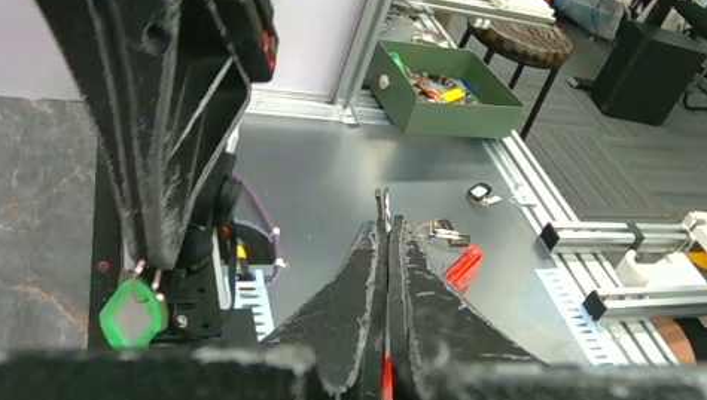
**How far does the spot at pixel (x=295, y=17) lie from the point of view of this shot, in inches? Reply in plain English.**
In this image, the depth of the spot at pixel (x=295, y=17) is roughly 33.2 in.

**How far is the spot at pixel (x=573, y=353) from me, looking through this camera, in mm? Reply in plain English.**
From the lens, the spot at pixel (x=573, y=353) is about 694 mm away.

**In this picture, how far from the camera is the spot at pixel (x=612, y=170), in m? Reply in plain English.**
Looking through the camera, the spot at pixel (x=612, y=170) is about 2.677 m away.

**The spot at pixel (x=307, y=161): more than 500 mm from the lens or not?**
yep

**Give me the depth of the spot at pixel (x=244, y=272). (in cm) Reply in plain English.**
The camera is separated from the spot at pixel (x=244, y=272) by 64.8 cm.

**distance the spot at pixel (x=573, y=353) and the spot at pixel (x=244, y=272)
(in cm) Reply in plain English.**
The distance separating the spot at pixel (x=573, y=353) and the spot at pixel (x=244, y=272) is roughly 36.0 cm.

